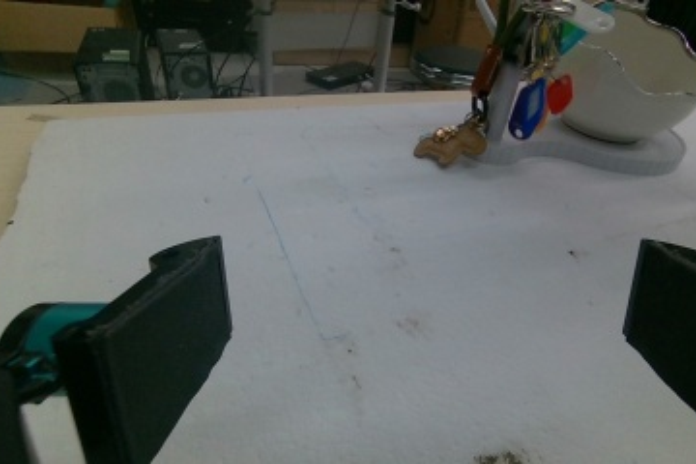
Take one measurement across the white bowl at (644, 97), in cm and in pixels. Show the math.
Physical span ≈ 13.6 cm
Edges: (581, 130), (679, 31)
Span in pixels = √((679 − 581)² + (130 − 31)²) = 139 px
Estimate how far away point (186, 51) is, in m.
1.435
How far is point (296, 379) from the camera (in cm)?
17.4
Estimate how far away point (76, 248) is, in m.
0.217
